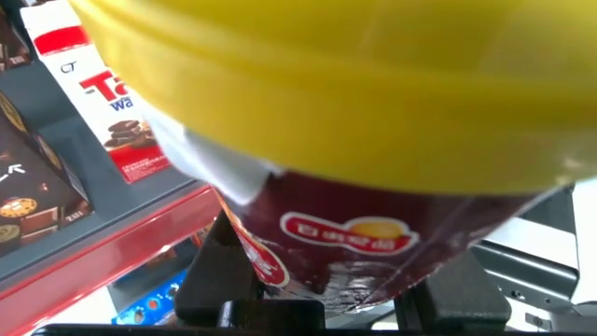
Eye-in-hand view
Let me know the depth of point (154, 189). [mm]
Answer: Estimated at 265 mm.
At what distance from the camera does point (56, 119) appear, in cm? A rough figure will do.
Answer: Maybe 30 cm.
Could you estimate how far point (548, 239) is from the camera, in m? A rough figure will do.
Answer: 0.39 m or so.
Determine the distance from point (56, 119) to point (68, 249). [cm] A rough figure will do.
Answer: That's roughly 15 cm.
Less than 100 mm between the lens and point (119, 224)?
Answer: no
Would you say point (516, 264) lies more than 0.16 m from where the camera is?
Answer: yes
